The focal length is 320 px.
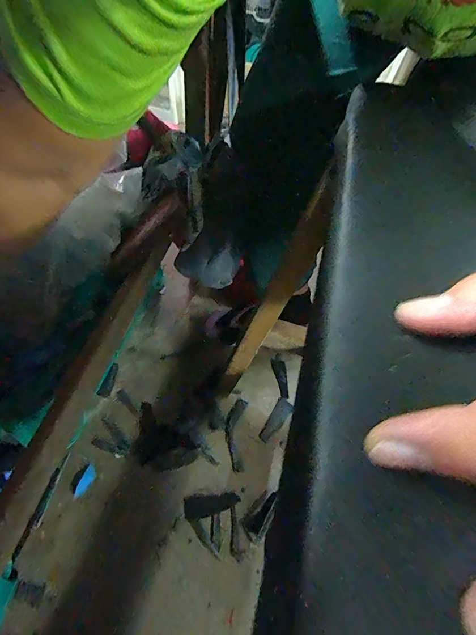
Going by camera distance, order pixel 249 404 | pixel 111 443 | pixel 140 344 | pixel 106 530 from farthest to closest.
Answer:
pixel 140 344 > pixel 249 404 > pixel 111 443 > pixel 106 530

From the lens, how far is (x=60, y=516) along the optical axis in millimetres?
498

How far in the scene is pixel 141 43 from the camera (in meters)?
0.166

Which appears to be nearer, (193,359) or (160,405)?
(160,405)

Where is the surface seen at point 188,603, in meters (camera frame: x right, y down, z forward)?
(-0.068, 0.397, 0.445)

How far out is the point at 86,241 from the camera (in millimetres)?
477

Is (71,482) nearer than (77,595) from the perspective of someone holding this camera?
No

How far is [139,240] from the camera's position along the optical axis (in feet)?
1.694

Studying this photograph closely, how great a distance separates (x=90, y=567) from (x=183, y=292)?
1.854ft

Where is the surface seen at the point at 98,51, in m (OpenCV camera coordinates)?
(-0.075, -0.142, 0.171)

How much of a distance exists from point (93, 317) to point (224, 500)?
1.222 feet

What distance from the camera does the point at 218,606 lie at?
443 millimetres

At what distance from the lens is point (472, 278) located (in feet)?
0.380

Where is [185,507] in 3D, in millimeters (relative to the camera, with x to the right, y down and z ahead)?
(-87, 312, 527)

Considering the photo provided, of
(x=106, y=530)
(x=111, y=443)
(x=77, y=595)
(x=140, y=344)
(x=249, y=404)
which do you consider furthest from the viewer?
(x=140, y=344)

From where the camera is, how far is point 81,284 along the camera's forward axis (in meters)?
0.492

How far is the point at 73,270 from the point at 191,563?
0.471 metres

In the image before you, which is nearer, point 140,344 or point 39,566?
point 39,566

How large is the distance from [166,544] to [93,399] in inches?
11.37

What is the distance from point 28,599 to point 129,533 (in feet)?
0.453

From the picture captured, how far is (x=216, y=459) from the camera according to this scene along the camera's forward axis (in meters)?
0.581

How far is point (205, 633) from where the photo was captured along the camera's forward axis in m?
0.425

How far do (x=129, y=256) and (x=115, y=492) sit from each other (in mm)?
386
